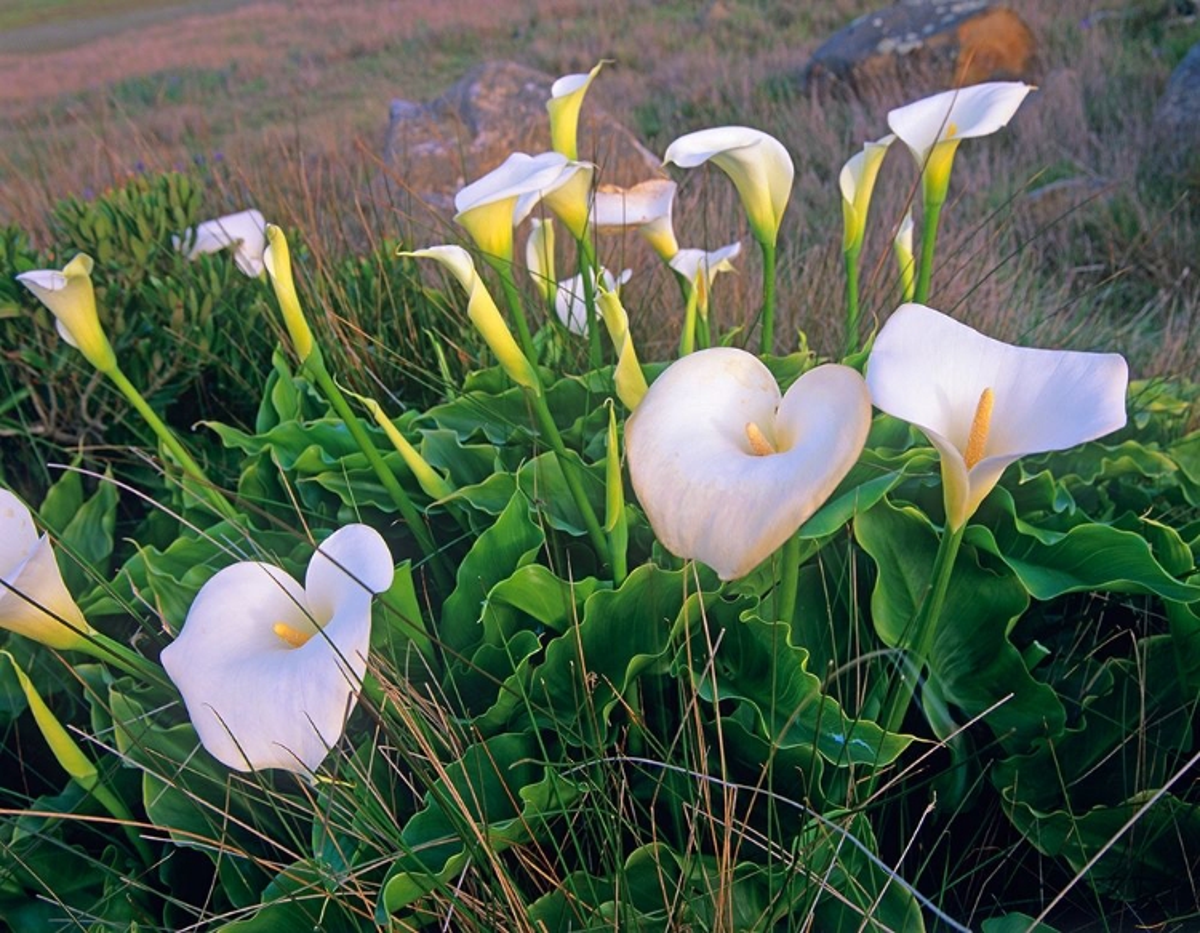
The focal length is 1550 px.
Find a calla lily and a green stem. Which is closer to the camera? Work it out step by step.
Calla lily: pixel (989, 397), depth: about 73.2 cm
Green stem: pixel (381, 469), depth: about 96.6 cm
Compare the depths: 73.2 < 96.6
Closer: calla lily
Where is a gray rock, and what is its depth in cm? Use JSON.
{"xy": [500, 132], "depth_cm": 334.2}
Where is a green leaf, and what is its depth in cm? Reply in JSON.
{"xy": [960, 626], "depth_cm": 94.2}
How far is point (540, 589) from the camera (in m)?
0.927
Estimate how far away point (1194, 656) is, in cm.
93.5
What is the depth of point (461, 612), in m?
0.971
